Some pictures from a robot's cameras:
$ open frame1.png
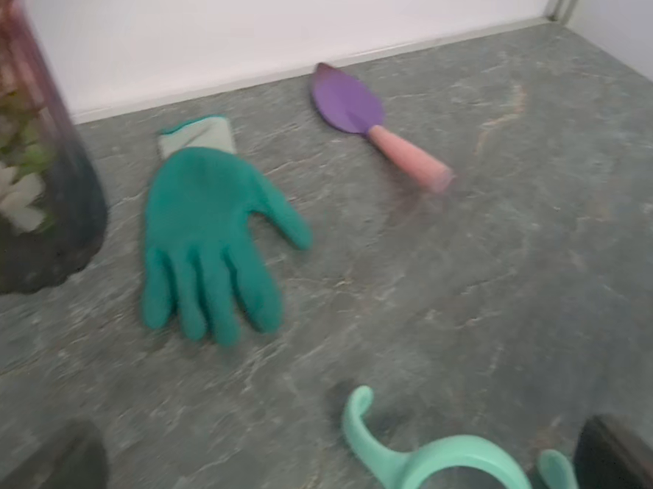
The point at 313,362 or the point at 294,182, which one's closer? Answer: The point at 313,362.
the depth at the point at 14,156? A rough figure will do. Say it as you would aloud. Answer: Twenty-eight centimetres.
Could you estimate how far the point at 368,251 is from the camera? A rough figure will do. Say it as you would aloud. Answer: Forty-one centimetres.
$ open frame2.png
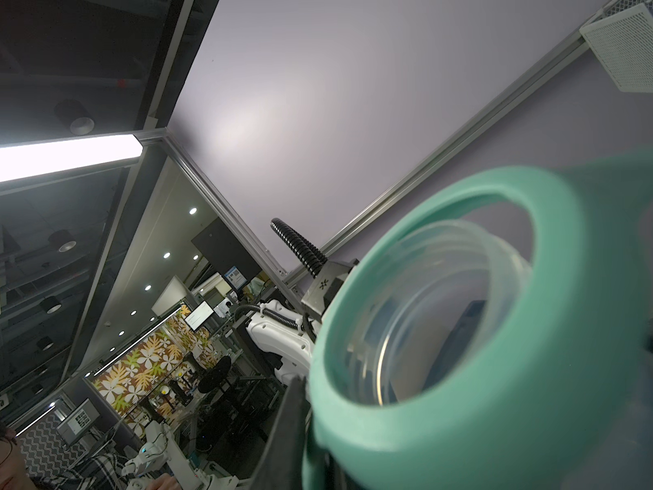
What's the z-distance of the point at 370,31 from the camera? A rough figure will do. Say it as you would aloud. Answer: Fifty-one centimetres.
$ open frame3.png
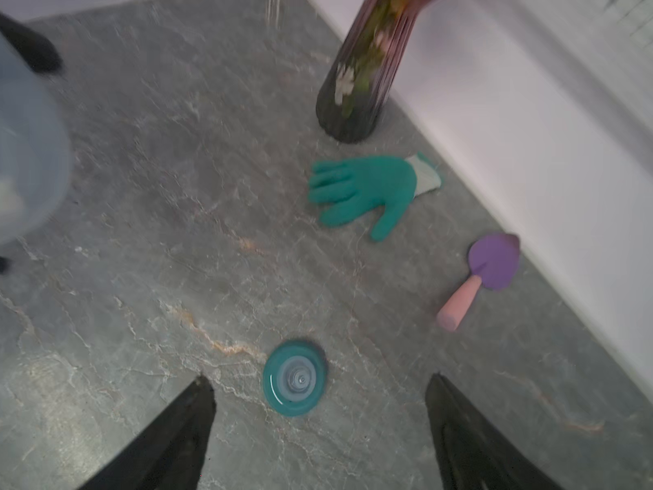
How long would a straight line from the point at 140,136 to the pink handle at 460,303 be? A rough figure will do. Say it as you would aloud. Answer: Forty-six centimetres.
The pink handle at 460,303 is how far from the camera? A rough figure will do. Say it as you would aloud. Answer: Thirty-six centimetres.
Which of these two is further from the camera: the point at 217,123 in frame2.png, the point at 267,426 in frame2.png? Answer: The point at 267,426 in frame2.png.
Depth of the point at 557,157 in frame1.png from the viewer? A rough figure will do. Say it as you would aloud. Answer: Fifty-three centimetres.
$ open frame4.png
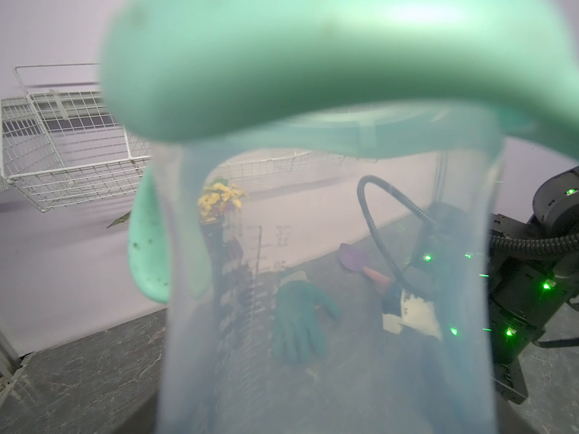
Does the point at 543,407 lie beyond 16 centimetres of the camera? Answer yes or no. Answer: Yes.
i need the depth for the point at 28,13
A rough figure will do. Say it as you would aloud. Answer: Forty centimetres.
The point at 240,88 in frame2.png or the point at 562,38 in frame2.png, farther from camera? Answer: The point at 240,88 in frame2.png.
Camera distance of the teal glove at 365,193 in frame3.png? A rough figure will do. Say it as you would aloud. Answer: Thirty-nine centimetres.
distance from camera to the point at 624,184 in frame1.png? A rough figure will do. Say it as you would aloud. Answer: Fifty-two centimetres.
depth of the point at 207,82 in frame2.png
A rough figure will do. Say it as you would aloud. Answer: Sixty-nine centimetres.
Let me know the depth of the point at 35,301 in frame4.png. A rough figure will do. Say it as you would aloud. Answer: Fifty-two centimetres.
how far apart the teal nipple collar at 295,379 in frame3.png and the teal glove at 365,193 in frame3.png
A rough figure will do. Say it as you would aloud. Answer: Twenty-four centimetres.
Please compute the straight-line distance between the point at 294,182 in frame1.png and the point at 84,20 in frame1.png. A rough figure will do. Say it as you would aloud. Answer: Twenty-three centimetres.
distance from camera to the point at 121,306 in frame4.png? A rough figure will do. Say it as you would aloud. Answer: Fifty-seven centimetres.
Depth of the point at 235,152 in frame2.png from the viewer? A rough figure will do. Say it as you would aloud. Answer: Seventy-three centimetres.
